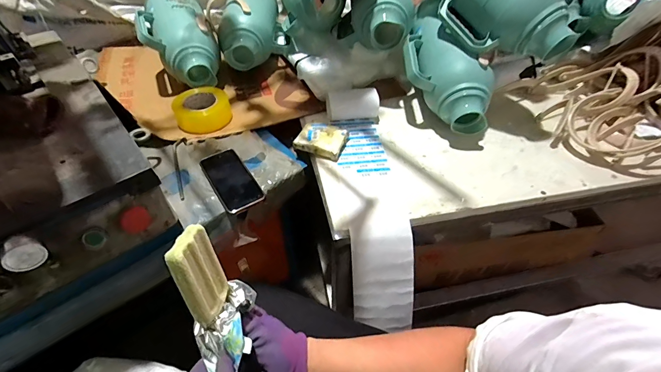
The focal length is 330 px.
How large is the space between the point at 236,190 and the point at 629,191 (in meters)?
0.825

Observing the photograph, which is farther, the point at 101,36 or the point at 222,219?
the point at 101,36

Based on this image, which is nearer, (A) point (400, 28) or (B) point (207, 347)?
(B) point (207, 347)

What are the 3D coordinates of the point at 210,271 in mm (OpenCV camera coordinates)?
(-119, 84, 327)

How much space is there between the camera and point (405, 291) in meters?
0.602

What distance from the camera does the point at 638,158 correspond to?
68.1 cm

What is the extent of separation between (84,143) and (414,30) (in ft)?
2.475

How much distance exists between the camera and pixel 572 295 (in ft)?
3.116

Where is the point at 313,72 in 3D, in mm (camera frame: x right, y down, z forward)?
(-43, -285, 832)

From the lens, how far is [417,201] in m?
0.632

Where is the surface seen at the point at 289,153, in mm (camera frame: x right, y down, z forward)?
(-93, -75, 751)

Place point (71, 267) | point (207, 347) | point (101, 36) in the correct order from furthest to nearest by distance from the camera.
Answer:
point (101, 36)
point (71, 267)
point (207, 347)

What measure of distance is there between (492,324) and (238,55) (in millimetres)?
803

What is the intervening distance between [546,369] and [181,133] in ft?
2.533

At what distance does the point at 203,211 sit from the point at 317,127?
297mm

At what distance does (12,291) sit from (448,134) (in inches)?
31.86

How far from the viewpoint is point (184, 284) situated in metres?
0.297

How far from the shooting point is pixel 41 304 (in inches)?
19.22

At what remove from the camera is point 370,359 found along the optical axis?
0.396 meters

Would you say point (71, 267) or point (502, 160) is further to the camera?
point (502, 160)

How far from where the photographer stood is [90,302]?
1.772 feet

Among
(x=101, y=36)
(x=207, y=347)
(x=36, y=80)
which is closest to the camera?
(x=207, y=347)

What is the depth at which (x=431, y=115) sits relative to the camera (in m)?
0.792
